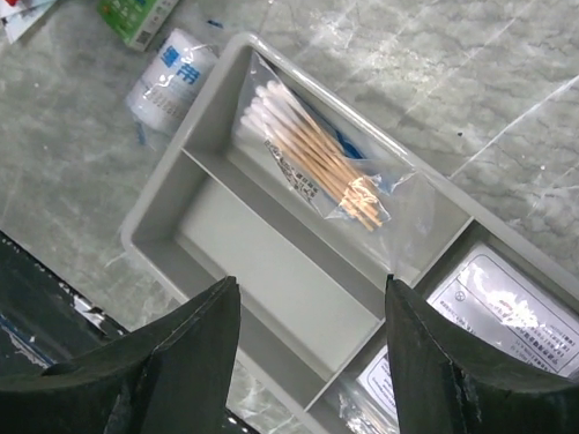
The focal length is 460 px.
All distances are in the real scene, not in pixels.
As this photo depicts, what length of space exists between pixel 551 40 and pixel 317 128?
11.9 cm

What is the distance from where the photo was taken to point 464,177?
0.739ft

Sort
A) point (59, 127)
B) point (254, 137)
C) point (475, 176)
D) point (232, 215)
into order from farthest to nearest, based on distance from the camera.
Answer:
1. point (59, 127)
2. point (232, 215)
3. point (254, 137)
4. point (475, 176)

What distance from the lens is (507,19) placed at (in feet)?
0.70

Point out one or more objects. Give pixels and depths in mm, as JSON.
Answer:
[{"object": "tray", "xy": [255, 263], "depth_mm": 279}, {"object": "swabs", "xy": [313, 166], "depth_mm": 236}]

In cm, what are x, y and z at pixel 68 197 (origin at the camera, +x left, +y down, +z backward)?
(15.8, -1.3, -33.9)

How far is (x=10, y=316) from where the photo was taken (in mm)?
372

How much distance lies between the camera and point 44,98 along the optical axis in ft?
1.12

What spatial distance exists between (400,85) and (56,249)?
273 millimetres

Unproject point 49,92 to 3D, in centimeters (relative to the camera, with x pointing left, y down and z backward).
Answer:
(17.0, -8.8, -33.8)

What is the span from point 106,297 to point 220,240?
10.6 cm

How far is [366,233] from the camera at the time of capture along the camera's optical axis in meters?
0.25

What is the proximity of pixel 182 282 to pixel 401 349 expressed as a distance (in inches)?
7.22

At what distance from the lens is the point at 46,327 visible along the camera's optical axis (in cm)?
35.7

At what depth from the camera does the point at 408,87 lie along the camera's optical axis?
23.4 centimetres

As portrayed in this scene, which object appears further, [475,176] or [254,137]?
[254,137]

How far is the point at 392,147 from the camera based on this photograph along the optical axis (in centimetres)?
20.6
